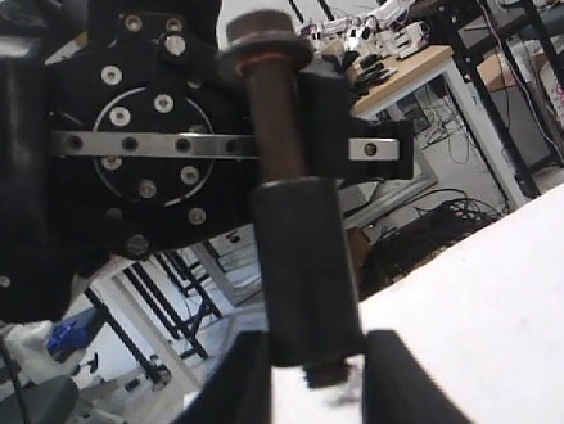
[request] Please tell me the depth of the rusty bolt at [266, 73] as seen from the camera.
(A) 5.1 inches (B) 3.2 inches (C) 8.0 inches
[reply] (A)
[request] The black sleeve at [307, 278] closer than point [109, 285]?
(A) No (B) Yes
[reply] (B)
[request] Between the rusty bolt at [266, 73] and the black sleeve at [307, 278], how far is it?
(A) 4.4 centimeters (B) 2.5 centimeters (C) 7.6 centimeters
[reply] (A)
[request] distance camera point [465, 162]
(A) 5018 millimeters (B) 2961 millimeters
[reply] (B)
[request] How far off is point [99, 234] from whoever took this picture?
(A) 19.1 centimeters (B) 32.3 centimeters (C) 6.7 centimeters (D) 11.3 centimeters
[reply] (A)
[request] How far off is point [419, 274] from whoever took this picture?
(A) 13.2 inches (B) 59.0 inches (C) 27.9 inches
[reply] (C)
